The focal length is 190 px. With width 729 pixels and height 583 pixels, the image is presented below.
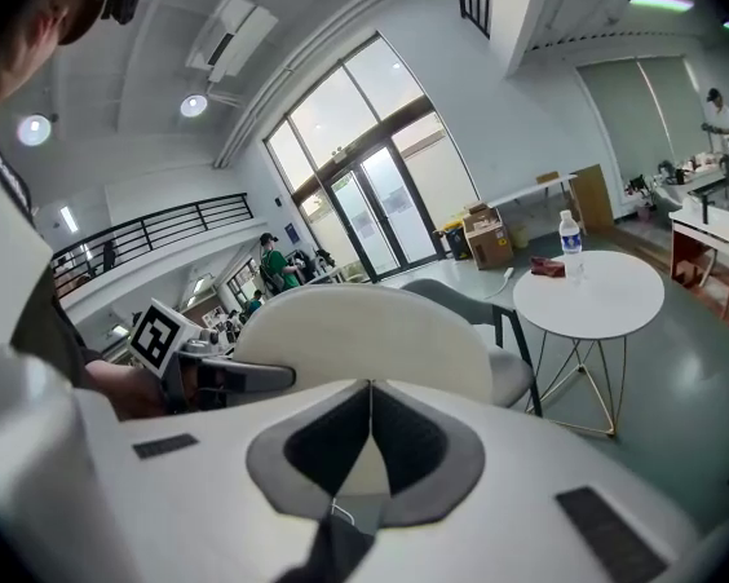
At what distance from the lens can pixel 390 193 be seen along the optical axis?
3332mm

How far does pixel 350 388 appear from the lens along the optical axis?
3.79 inches

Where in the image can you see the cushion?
(365,330)

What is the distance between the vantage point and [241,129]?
10.549 feet

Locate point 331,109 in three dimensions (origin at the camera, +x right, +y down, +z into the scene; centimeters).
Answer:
(-68.2, -360.7, 297.6)

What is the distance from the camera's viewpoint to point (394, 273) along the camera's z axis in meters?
4.00

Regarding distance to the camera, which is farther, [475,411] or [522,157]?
[522,157]

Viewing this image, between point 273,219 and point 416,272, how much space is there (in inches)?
139.48

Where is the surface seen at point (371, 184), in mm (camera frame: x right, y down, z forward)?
(127, -2031, 3395)

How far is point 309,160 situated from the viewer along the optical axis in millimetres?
3622

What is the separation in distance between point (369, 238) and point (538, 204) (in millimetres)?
2984

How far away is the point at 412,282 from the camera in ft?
2.80

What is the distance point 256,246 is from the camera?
4.80 m

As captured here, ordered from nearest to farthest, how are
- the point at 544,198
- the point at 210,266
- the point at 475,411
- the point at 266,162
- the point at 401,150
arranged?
1. the point at 475,411
2. the point at 544,198
3. the point at 401,150
4. the point at 266,162
5. the point at 210,266

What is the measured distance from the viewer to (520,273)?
5.809 ft

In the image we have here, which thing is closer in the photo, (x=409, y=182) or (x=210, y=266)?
(x=409, y=182)

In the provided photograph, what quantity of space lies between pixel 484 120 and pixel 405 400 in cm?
350.9

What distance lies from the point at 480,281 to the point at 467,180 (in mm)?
1820
